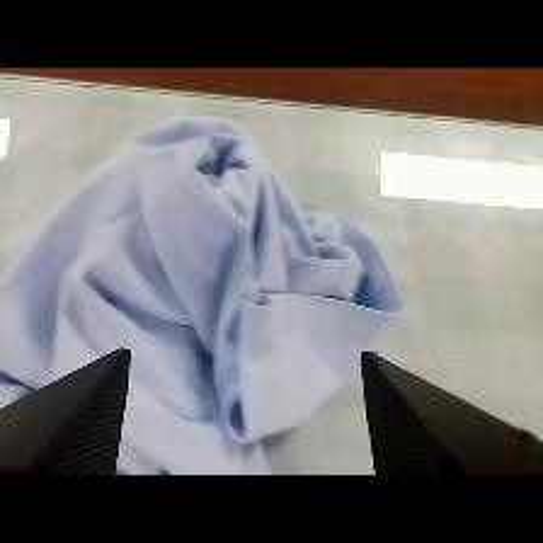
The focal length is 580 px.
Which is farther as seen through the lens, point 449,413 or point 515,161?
point 515,161

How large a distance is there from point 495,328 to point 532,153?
0.16 metres

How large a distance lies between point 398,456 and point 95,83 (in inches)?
15.82

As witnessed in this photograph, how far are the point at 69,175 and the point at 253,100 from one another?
150 mm

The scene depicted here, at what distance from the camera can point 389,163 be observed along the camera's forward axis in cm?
43.4

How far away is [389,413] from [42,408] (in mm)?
58

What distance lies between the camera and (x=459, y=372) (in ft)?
1.23

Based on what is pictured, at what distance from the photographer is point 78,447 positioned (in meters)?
0.09

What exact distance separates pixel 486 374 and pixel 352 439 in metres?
0.10

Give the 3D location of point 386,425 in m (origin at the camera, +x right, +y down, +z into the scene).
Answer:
(0.024, 0.026, 0.104)

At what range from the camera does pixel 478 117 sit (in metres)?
0.47

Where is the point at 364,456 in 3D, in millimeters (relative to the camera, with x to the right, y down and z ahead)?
(66, 103, 342)

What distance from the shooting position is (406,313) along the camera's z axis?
385 mm

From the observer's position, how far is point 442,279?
39.9 cm

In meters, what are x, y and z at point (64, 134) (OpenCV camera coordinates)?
(-0.132, -0.103, 0.408)

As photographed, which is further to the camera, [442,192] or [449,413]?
[442,192]

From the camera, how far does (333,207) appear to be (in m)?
0.41

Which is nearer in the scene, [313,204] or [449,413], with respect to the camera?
[449,413]

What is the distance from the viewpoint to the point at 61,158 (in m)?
0.40

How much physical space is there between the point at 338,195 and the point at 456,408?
1.103 feet

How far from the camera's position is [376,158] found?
43.5 centimetres
